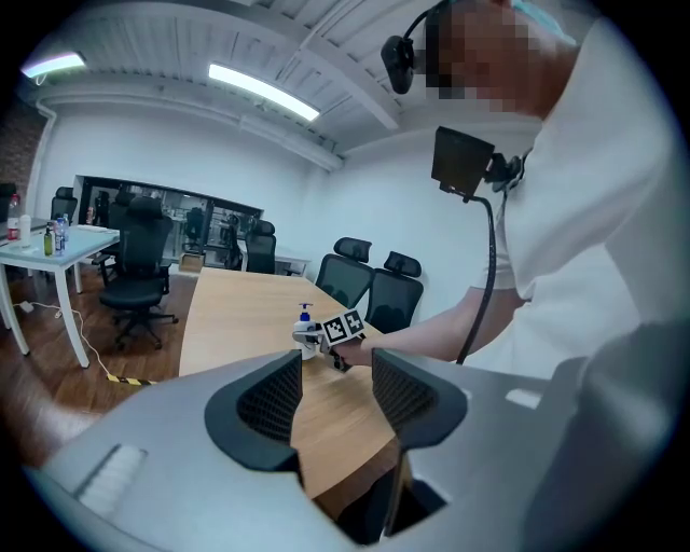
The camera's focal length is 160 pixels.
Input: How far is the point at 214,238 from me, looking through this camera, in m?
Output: 1.998
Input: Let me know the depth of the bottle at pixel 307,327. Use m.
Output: 0.417
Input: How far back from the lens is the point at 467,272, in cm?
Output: 94.0
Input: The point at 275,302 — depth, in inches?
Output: 28.1
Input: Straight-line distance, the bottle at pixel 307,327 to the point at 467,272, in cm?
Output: 106.9
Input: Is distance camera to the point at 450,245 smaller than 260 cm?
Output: yes
